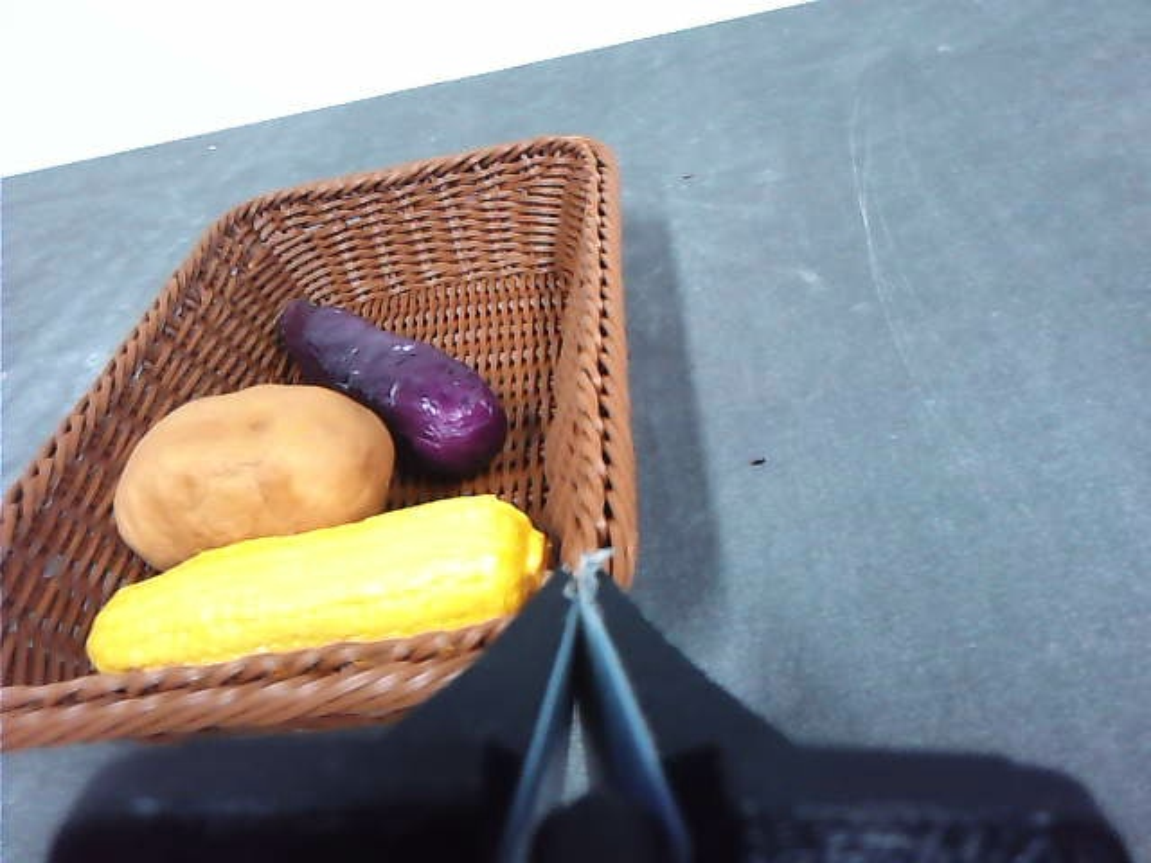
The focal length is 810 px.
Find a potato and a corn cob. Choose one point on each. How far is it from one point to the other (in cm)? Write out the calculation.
Potato: at (252, 471), depth ≈ 23.5 cm
Corn cob: at (326, 578), depth ≈ 21.7 cm
Offset across the image ≈ 3.8 cm
Depth offset = 23.5 − 21.7 = 1.8 cm
Straight-line distance = √(offset across the image² + depth offset²) = √(3.8² + 1.8²) = 4.2 cm
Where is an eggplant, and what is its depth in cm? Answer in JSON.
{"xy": [394, 382], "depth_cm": 27.7}
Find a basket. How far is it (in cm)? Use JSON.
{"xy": [583, 340], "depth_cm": 26.4}
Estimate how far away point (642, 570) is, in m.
0.27
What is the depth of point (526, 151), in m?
0.38
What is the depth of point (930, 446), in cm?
28.1
